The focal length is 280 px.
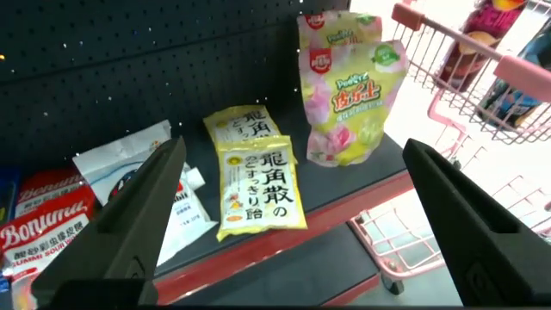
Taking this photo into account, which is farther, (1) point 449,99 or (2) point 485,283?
(1) point 449,99

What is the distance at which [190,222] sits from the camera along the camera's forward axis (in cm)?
41.4

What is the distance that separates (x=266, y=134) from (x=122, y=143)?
24.9 centimetres

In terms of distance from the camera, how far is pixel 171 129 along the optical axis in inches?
22.67

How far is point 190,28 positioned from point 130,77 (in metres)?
0.133

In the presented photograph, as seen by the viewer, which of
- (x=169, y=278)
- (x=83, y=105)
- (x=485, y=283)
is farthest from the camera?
(x=83, y=105)

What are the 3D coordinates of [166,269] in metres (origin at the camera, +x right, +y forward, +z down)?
(-0.150, 0.390, 0.149)

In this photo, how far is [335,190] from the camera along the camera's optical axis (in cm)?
48.2

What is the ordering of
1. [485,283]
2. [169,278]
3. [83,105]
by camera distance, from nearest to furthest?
[485,283]
[169,278]
[83,105]

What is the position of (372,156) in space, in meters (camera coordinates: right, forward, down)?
(0.184, 0.532, -0.009)

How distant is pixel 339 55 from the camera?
1.384 ft

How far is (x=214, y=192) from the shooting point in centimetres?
46.8

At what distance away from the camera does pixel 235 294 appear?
749 millimetres

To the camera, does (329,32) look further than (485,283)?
Yes

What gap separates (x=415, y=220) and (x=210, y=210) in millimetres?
881

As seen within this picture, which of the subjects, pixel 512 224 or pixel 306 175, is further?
pixel 306 175

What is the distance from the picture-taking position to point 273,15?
1.690 feet

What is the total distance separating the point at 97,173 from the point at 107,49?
0.637ft

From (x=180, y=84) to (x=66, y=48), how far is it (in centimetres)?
17.4

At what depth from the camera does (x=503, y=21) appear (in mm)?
427

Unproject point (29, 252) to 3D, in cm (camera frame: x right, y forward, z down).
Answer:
(-32.5, 37.3, 12.1)

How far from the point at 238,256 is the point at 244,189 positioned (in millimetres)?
100

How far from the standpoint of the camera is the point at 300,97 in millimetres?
642
